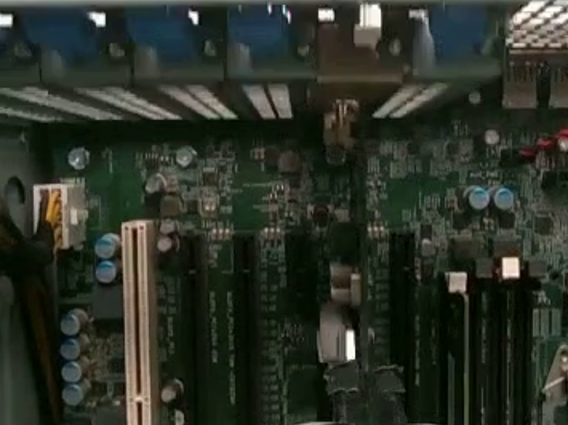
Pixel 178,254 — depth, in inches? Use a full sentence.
The camera is separated from pixel 178,254 by 9.8 in.
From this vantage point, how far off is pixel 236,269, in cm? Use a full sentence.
Relative to the camera, pixel 236,269 sits at a depth of 24.9 cm.
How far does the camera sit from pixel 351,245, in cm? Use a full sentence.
Pixel 351,245 has a depth from the camera of 24.4 cm.
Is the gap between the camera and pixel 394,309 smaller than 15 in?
yes
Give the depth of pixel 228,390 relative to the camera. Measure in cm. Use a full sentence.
From the lens, pixel 228,390 is about 25.3 cm away.
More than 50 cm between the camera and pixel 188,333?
no
